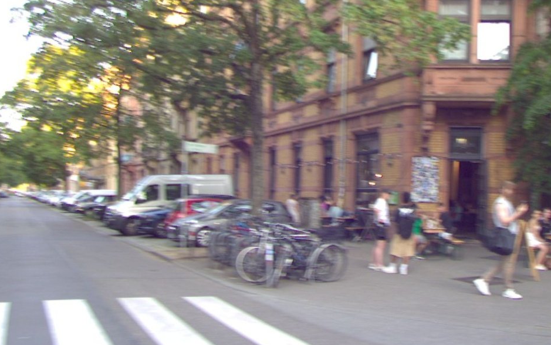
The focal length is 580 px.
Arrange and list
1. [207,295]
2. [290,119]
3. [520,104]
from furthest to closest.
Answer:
[290,119] > [520,104] > [207,295]

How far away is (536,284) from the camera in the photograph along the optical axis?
10.0 m

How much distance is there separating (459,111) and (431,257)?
5.87 meters

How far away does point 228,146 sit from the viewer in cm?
3403

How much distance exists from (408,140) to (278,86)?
5040mm

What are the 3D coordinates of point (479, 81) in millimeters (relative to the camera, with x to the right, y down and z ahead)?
(6037, -2577, 17042)

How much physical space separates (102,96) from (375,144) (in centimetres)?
2216

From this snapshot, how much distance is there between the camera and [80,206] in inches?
1586

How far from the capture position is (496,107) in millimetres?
17890

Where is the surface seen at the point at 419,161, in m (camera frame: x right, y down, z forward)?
(4.56, -0.33, 18.22)

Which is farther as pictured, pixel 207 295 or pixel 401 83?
pixel 401 83

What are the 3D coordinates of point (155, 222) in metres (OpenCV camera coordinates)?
(-4.35, 1.76, 21.54)

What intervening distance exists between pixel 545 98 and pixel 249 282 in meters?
8.19

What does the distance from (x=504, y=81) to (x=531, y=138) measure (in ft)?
8.28

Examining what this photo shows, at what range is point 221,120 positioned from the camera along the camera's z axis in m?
20.5

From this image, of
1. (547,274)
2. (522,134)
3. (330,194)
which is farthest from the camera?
(330,194)

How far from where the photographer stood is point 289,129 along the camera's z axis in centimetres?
2645

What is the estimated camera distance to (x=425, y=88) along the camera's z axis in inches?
686

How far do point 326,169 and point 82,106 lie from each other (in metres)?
21.1

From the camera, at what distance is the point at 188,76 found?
53.9ft

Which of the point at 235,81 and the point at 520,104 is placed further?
the point at 235,81

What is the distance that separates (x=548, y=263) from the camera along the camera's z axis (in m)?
12.5

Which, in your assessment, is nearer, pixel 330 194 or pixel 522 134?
pixel 522 134
